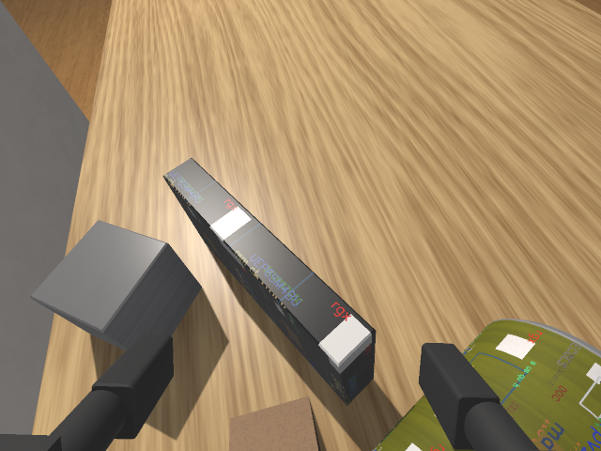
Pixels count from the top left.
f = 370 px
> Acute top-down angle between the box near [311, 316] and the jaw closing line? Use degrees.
48
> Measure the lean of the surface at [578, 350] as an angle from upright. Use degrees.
79
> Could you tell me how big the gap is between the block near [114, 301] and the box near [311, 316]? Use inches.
0.8
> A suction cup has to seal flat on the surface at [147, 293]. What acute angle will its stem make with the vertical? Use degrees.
90
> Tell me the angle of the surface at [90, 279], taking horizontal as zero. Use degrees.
0
